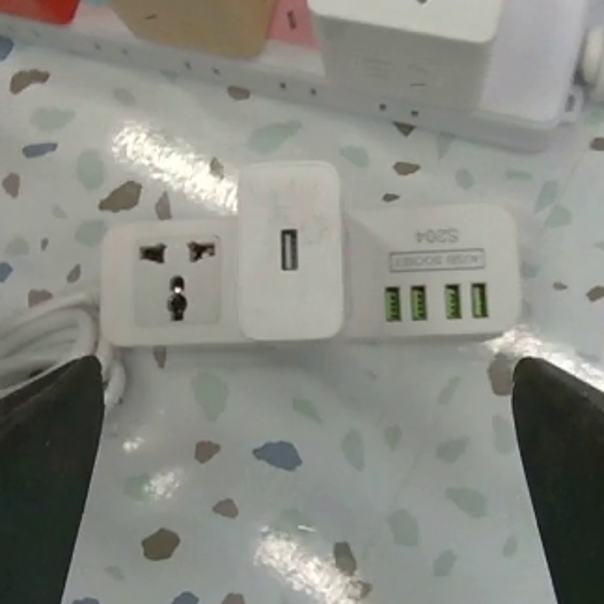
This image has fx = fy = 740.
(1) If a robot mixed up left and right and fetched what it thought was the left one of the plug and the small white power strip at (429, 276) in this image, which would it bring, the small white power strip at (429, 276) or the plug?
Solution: the small white power strip
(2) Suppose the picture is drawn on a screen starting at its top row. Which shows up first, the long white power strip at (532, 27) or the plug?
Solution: the long white power strip
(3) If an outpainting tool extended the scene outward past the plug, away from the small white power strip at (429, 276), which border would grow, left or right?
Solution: left
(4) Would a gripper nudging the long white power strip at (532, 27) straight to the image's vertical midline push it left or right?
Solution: left
